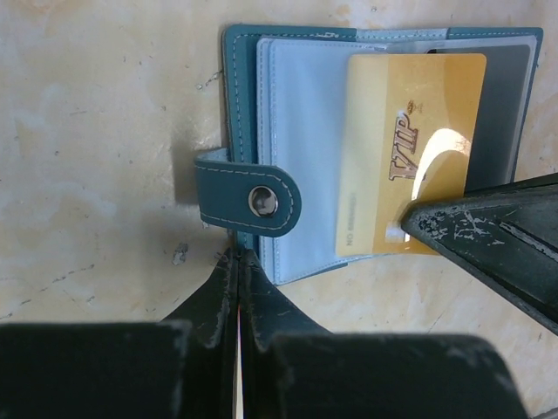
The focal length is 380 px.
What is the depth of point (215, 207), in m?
0.125
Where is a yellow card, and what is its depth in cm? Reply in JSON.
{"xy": [413, 92], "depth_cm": 15.0}
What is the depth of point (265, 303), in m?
0.093
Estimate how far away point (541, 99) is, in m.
0.221
